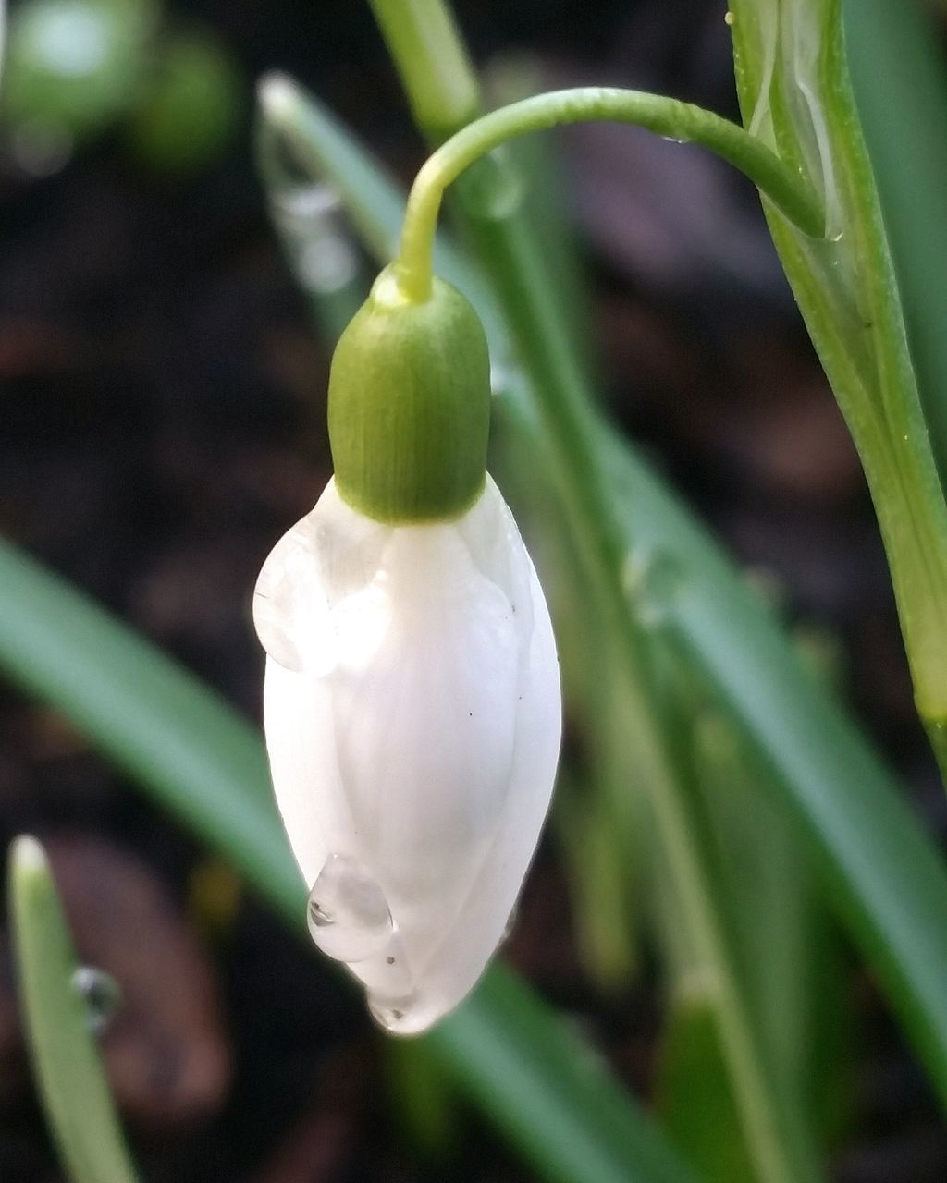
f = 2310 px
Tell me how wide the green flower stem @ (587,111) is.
Approximately 1mm.
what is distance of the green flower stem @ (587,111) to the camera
Approximately 75mm.
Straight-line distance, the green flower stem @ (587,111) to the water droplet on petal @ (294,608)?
Approximately 19mm.
